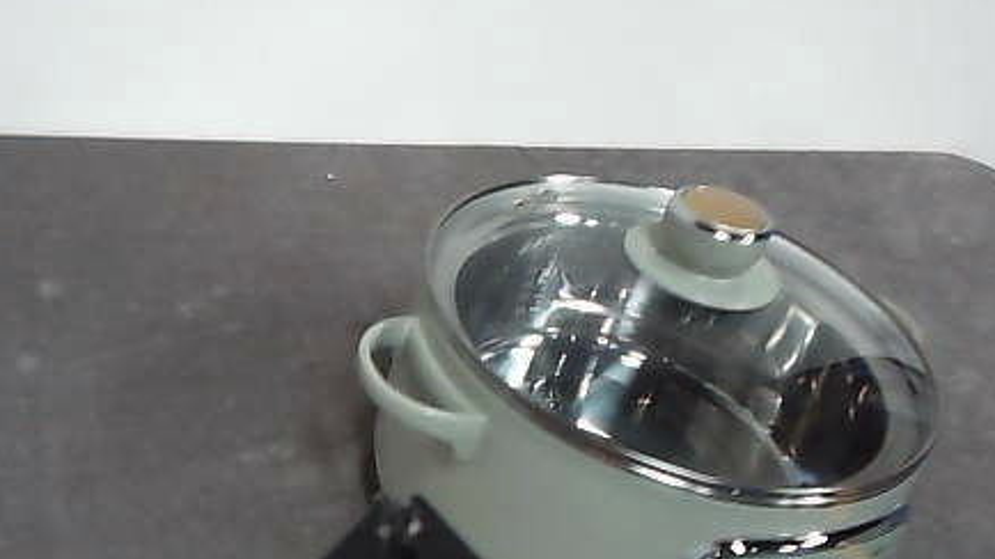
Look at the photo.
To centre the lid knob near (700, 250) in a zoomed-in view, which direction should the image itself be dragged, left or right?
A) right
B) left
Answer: B
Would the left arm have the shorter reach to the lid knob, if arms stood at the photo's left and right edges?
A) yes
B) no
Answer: B
